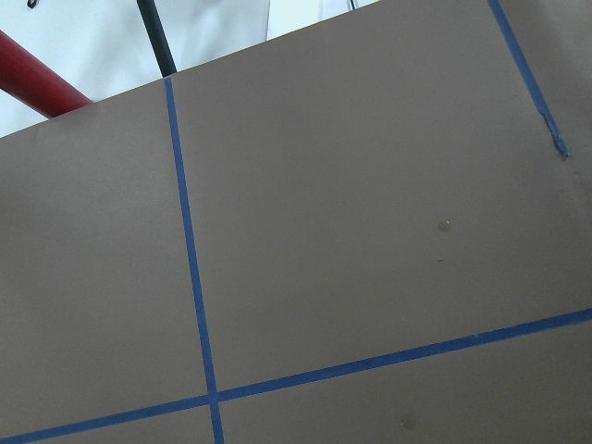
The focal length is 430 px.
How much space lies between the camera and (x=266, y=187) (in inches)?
19.29

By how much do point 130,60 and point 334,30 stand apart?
0.372 metres

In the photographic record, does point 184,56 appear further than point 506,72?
Yes

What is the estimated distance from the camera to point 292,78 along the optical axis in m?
0.517

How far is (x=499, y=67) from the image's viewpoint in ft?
1.512

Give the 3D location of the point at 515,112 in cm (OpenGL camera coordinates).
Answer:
(22.7, 11.6, -44.6)

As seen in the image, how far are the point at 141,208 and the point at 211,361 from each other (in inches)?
7.94

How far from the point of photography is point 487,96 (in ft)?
1.498

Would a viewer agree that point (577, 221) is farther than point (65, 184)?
No

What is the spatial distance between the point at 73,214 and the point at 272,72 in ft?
1.003

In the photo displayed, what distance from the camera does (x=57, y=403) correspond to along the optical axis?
48.4 cm

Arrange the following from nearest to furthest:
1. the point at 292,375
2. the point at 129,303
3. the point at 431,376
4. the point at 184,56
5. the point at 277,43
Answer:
the point at 431,376 < the point at 292,375 < the point at 129,303 < the point at 277,43 < the point at 184,56

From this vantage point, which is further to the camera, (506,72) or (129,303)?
(129,303)

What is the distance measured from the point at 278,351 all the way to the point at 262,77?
0.323 m

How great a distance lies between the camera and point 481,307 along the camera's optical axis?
1.337ft

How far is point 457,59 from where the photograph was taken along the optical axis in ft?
1.558

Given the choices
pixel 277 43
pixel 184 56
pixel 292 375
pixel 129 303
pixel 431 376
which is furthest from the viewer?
pixel 184 56

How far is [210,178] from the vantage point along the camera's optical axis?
0.509m

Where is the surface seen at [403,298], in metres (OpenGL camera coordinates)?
(0.106, -0.073, -0.426)

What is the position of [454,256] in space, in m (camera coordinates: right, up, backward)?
(0.156, -0.032, -0.425)

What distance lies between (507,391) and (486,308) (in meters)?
0.075

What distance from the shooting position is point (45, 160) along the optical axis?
22.61 inches

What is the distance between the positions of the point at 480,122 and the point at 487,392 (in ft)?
0.878
